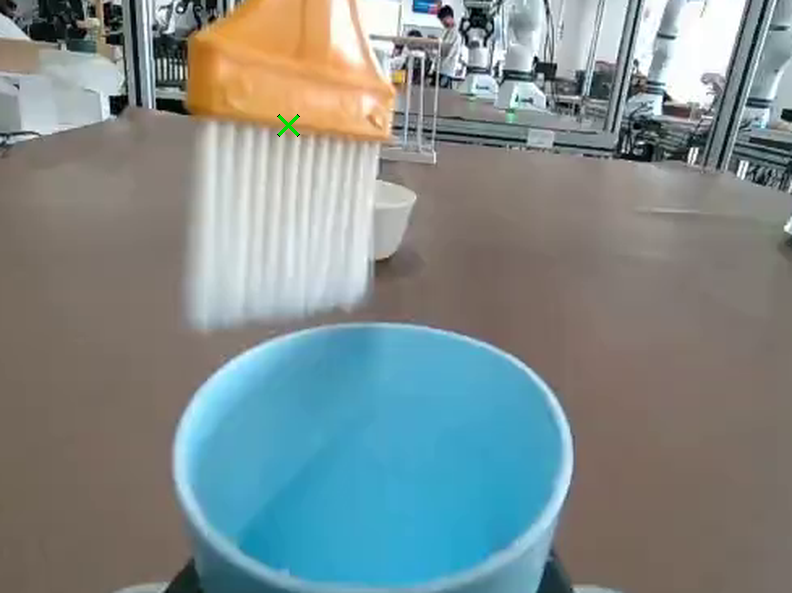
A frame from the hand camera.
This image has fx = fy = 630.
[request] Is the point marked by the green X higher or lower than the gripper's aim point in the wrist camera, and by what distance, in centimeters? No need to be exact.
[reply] In the gripper's own frame, the point marked by the green X's up/down displacement from the approach line is 10 cm up.
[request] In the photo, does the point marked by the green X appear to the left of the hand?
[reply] Yes.
